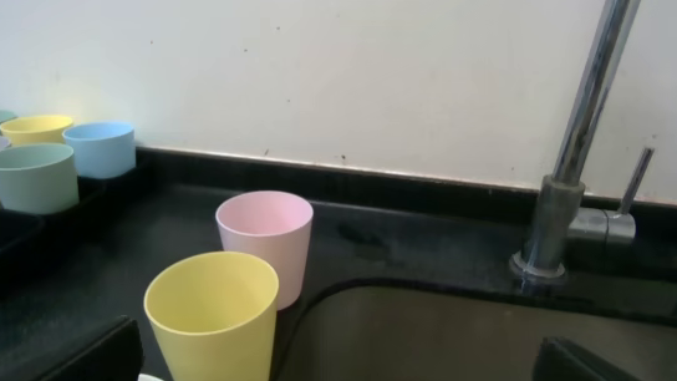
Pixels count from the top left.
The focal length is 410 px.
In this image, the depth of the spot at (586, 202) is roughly 18 in.
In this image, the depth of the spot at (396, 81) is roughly 18 in.
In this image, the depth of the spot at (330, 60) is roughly 18 in.
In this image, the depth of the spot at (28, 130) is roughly 20 in.
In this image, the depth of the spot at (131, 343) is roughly 4 in.
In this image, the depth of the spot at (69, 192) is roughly 16 in.
